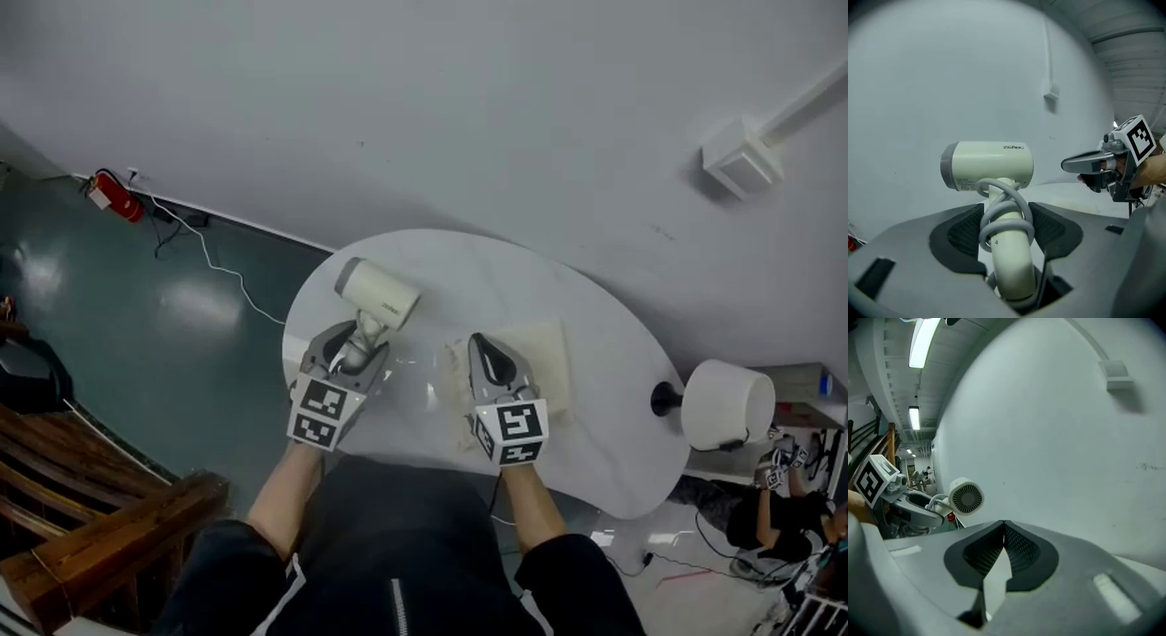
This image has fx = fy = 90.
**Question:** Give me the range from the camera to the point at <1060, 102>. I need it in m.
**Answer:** about 0.480 meters

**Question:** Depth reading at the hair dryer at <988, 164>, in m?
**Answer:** about 0.105 meters

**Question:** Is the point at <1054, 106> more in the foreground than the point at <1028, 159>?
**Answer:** no

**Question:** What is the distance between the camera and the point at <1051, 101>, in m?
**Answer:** about 0.455 meters

